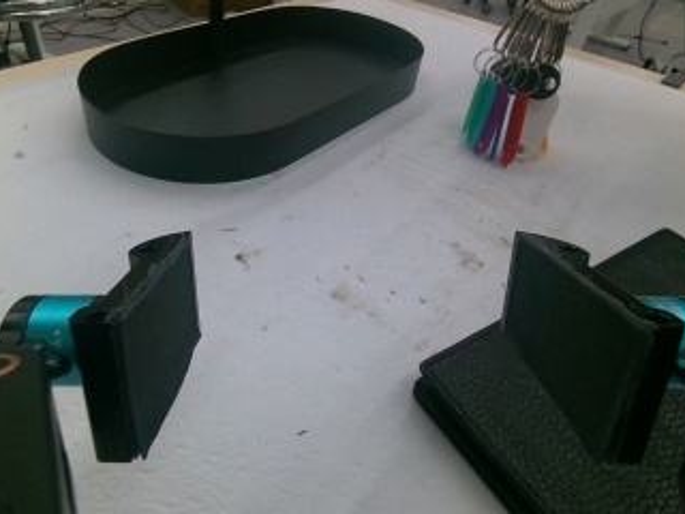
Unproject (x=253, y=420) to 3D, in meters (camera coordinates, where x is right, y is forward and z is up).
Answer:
(-0.032, 0.163, -0.058)

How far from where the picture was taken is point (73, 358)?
0.072m

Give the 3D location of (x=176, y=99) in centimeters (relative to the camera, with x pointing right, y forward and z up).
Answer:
(-12.1, 33.1, 11.5)

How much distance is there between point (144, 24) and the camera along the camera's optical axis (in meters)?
2.144

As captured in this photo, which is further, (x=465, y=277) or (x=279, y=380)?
(x=465, y=277)

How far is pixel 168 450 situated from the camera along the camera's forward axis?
0.151 m

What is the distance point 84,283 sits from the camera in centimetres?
19.6

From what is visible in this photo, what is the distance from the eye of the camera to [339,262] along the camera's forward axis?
23.0cm

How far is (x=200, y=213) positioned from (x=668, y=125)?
40.9 centimetres

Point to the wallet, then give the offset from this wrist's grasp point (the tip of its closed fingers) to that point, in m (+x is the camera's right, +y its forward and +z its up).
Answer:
(472,399), offset (0.043, 0.051, -0.042)

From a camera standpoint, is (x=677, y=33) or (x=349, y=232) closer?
(x=349, y=232)

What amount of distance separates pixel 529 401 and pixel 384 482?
59 millimetres

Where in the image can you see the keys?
(508, 103)

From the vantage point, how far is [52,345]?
74 millimetres

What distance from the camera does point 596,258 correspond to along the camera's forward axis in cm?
26.5

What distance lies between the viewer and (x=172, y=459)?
14.9 centimetres

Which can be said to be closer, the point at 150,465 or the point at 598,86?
the point at 150,465

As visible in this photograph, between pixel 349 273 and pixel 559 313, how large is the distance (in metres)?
0.140

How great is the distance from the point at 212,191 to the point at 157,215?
0.036 metres
